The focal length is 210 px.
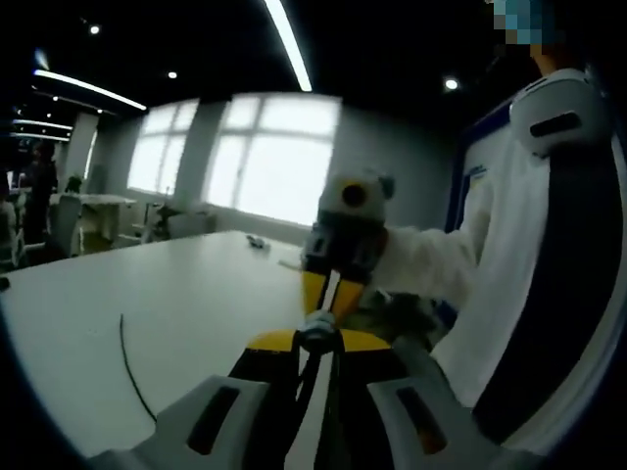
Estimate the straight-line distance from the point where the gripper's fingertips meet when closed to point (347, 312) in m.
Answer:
0.04

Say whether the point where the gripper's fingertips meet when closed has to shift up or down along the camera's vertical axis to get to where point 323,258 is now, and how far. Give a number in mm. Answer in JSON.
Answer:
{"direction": "up", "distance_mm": 38}

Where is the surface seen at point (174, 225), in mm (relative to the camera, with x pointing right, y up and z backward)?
(-1052, 82, -1286)

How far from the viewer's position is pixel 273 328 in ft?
2.04

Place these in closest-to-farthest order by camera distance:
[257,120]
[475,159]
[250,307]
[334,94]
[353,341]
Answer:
[353,341], [250,307], [475,159], [334,94], [257,120]

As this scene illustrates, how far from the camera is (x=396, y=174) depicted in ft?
7.21

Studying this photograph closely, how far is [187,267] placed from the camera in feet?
2.85

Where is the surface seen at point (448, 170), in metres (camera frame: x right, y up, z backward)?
(1.631, 0.814, -2.098)

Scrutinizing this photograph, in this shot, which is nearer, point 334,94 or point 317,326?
point 317,326

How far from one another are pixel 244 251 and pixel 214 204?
1.56 meters

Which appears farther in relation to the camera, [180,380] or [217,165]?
[217,165]

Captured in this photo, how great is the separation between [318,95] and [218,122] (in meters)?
1.45

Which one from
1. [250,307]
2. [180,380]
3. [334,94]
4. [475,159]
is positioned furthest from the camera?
[334,94]

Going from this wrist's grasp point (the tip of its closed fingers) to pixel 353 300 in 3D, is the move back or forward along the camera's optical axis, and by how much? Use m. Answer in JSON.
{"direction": "forward", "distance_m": 0.041}

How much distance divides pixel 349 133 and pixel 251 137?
1261 millimetres

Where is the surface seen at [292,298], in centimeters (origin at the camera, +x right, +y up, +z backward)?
(-10.5, -27.1, -88.4)

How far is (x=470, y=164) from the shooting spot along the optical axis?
173.9 centimetres

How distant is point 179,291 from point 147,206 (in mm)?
2704

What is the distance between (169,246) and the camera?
1.07 meters

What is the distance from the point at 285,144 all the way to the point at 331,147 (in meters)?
0.57

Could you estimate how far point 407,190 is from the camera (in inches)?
86.58

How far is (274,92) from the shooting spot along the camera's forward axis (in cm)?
228.1

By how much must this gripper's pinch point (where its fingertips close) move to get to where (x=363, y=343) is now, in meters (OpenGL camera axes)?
(0.020, 0.007, 0.026)

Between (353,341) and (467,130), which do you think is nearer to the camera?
(353,341)

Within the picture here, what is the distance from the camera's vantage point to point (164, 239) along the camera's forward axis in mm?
2372

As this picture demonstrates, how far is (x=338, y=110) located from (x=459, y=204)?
72.26 inches

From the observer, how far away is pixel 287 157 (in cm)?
239.6
